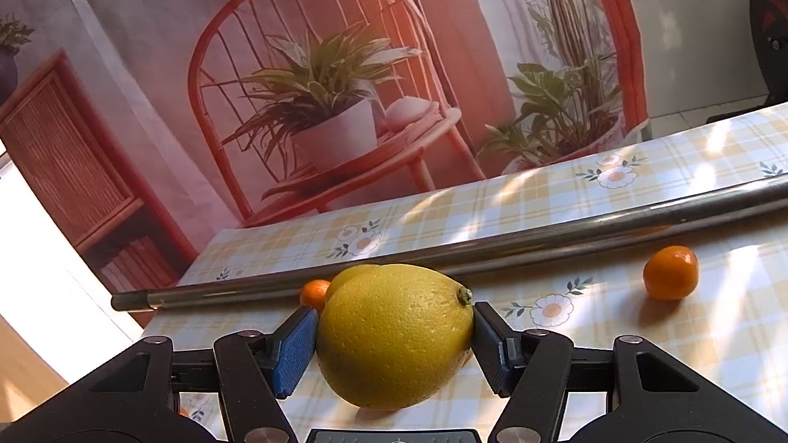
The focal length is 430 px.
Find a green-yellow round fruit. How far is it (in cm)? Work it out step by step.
Pixel: (395, 330)
Edge pixels: (318, 326), (469, 347)
Apparent span = sqrt((469 - 318)**2 + (347 - 326)**2) = 152 px
Physical span ~ 4.6 cm
Distance from the camera = focal length * physical span / apparent span = 430 * 4.6 / 152 = 13.0 cm
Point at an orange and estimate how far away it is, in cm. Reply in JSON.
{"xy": [672, 271], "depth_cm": 22.5}
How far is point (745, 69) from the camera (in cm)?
98.7
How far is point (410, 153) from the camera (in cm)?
73.9
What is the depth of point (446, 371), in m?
0.123
